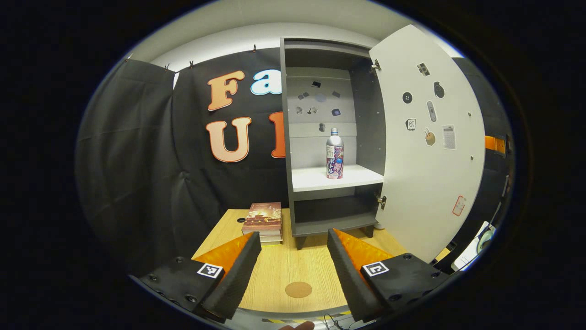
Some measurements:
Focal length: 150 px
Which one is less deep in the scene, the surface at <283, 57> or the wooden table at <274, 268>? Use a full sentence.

In the comparison between the surface at <283, 57> and the wooden table at <274, 268>, the closer to the camera is the surface at <283, 57>.

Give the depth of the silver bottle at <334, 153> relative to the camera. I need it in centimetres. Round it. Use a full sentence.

The z-distance from the camera to the silver bottle at <334, 153> is 51 centimetres.

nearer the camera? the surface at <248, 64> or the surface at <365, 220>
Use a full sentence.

Depth-wise, of the surface at <248, 64> and the surface at <365, 220>, the nearer is the surface at <365, 220>.

